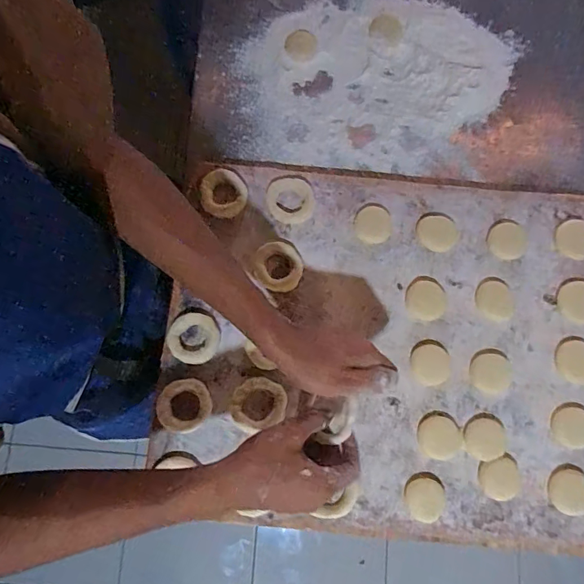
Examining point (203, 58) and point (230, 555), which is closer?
point (203, 58)

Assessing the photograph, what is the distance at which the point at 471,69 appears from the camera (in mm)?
600

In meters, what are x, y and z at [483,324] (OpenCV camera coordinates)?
(0.229, 0.039, 0.525)

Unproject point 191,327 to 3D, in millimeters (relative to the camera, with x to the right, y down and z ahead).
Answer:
(-117, 41, 515)

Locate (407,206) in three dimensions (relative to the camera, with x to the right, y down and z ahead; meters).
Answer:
(0.144, -0.107, 0.550)

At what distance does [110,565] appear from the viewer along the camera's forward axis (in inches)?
52.18

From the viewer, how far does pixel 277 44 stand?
0.621m

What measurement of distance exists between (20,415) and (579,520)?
0.592 metres

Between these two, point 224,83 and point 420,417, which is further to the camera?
point 224,83

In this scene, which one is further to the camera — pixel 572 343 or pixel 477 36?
pixel 477 36

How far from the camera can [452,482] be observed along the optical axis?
0.491 m

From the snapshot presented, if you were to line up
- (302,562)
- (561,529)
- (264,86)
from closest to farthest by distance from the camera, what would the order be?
(561,529) < (264,86) < (302,562)

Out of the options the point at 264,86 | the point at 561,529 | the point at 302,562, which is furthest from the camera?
the point at 302,562

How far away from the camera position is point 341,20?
626mm

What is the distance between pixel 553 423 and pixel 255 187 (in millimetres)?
449

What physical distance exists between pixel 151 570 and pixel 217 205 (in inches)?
49.73

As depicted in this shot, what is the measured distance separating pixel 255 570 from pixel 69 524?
1.146m

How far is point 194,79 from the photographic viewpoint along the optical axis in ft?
2.023

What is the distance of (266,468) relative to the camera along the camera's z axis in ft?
1.192

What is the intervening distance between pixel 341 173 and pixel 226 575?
1265 millimetres

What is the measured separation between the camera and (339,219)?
1.788 ft

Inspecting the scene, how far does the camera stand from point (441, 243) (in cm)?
54.0

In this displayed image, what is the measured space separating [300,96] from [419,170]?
0.191m
